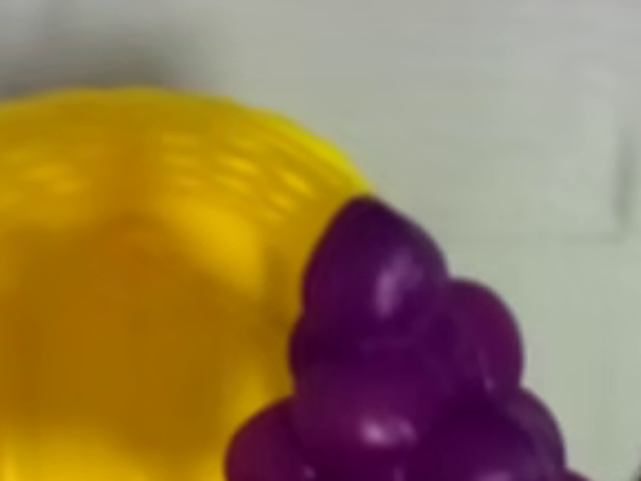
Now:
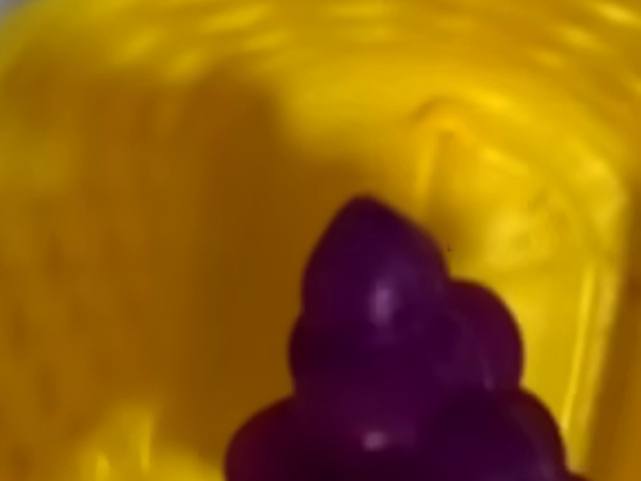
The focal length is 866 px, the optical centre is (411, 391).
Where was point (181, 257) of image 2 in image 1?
out of view
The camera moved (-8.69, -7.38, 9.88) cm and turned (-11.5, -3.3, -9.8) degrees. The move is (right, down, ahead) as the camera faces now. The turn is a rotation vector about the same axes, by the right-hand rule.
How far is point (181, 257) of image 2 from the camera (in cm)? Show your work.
In image 1: out of view, so can't triangulate
Depth ≈ 23.2 cm
